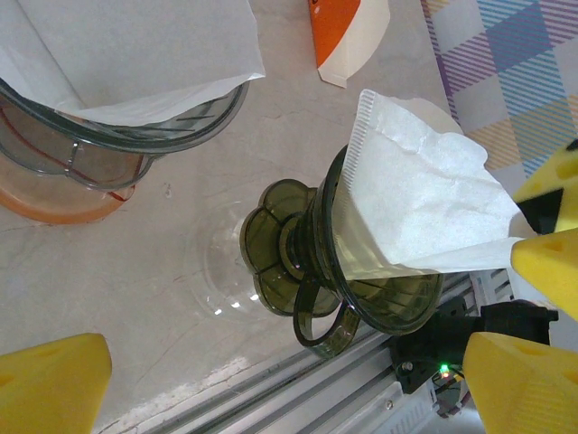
**If the gripper sweeps from the far left of the camera view to the far right, does it pass the white paper filter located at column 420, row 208 after or before passing its current position?**
After

**To hold on to the white paper filter for as long as possible while panning, which way should the camera go, right or left?**
Right

